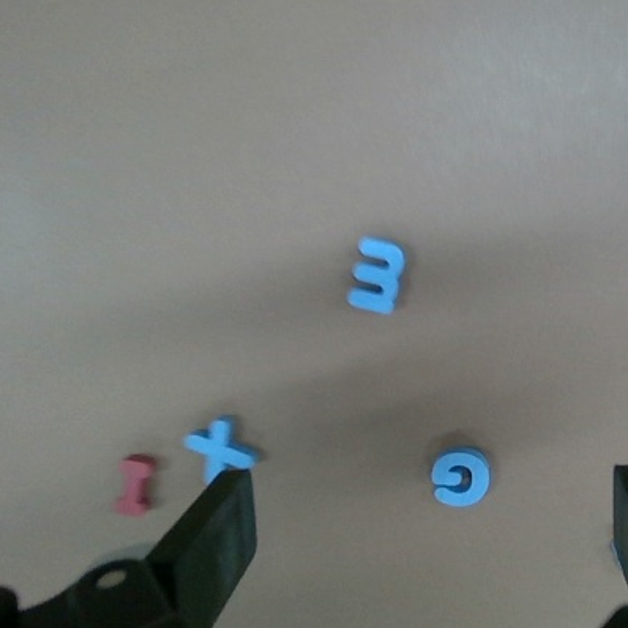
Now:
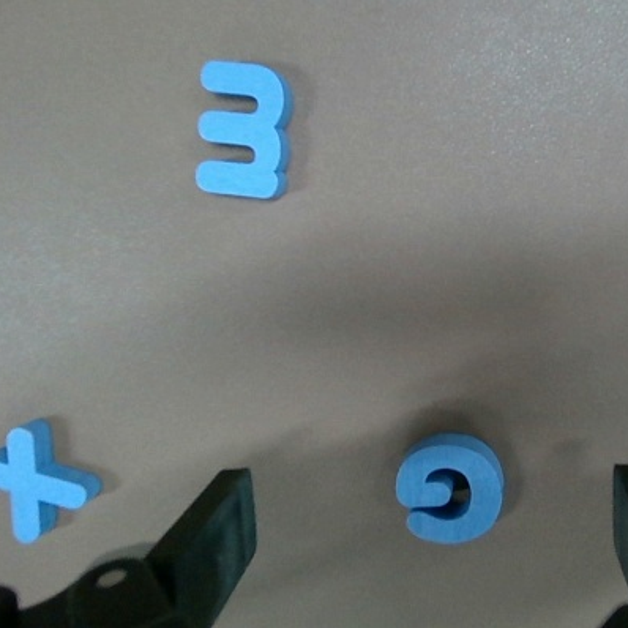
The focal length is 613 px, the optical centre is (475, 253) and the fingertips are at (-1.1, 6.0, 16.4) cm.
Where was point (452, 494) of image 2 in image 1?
[462, 479]
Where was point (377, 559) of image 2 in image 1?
[414, 512]
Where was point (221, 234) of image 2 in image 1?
[356, 329]
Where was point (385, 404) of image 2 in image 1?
[430, 427]
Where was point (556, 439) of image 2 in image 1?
[519, 456]
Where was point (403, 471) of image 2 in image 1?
[437, 464]
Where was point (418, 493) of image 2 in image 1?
[444, 477]
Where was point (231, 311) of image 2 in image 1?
[352, 370]
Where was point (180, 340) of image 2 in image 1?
[320, 382]
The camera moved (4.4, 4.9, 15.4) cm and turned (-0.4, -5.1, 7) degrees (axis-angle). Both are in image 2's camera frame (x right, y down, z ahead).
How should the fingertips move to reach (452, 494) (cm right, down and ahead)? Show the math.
In image 1: (462, 479)
Lens distortion: small
Without the rotation = (462, 479) rotated by (0.4, 5.1, -7) degrees = (544, 472)
Parallax in x = 544 - 452 = 92 px
Pixels from centre = 544 - 475 = 69 px
Depth = (focal length · move right - pixels from centre · move ahead) / parallax = (613 · 4.4 - 69 · 15.4) / 92 = (2697.2 - 1062.6) / 92 = 1634.6 / 92 = 17.8 cm
Right of the camera = (x - centre x) · depth / focal length = (452 - 475) · 17.8 / 613 = -0.7 cm
Down from the camera = (y - centre y) · depth / focal length = (494 - 253) · 17.8 / 613 = 7.0 cm
Offset = (right, down, depth) - fingertips = (-0.7, 7.0, 17.8) - (-1.1, 6.0, 16.4) = (0.4, 1.0, 1.4) cm
If I closed now, would that point be between the fingertips? maybe
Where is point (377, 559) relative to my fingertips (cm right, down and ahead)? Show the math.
In image 1: (414, 512)
Lens distortion: small
Without the rotation = (414, 512) rotated by (0.4, 5.1, -7) degrees = (500, 508)
Parallax in x = 500 - 377 = 123 px
Pixels from centre = 500 - 475 = 25 px
Depth = (focal length · move right - pixels from centre · move ahead) / parallax = (613 · 4.4 - 25 · 15.4) / 123 = (2697.2 - 385) / 123 = 2312.2 / 123 = 18.8 cm
Right of the camera = (x - centre x) · depth / focal length = (377 - 475) · 18.8 / 613 = -3.0 cm
Down from the camera = (y - centre y) · depth / focal length = (559 - 253) · 18.8 / 613 = 9.4 cm
Offset = (right, down, depth) - fingertips = (-3.0, 9.4, 18.8) - (-1.1, 6.0, 16.4) = (-1.9, 3.4, 2.4) cm
If I closed now, would that point be between the fingertips? no
